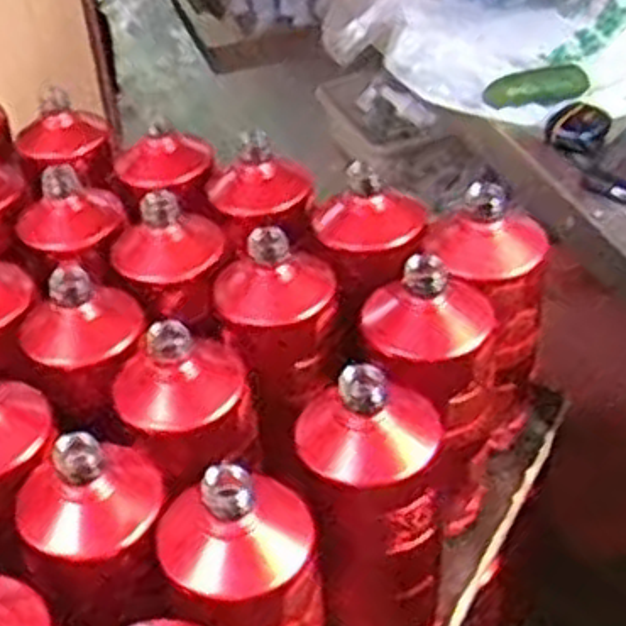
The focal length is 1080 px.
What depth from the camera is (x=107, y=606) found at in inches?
22.51

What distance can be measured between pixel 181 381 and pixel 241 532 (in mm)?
125

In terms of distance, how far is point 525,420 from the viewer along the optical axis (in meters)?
0.814

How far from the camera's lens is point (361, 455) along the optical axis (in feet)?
1.951

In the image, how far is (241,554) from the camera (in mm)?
545

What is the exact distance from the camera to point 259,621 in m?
0.552

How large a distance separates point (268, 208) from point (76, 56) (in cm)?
148.5

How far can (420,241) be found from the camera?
0.739 m

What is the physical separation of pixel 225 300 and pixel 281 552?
0.204 m

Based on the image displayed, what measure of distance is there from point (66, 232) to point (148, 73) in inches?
72.50

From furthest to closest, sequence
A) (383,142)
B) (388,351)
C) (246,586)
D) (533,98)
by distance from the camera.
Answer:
(383,142)
(533,98)
(388,351)
(246,586)

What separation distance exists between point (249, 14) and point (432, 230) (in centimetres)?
218.4

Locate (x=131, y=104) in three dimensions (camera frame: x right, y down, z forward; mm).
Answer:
(-432, -496, 2532)

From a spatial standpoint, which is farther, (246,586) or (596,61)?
(596,61)

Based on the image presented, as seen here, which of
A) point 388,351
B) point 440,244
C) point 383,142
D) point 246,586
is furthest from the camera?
point 383,142

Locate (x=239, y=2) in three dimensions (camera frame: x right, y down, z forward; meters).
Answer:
(-0.193, -0.809, 2.799)

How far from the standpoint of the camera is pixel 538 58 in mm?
1031

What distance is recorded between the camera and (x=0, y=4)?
2.077 metres

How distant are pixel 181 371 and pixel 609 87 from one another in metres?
0.576

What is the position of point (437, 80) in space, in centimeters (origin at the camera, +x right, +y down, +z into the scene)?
(11.4, -21.5, 100.8)

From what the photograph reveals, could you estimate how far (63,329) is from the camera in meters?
0.698

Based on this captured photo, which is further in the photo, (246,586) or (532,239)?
(532,239)

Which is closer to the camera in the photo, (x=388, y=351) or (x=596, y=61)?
(x=388, y=351)
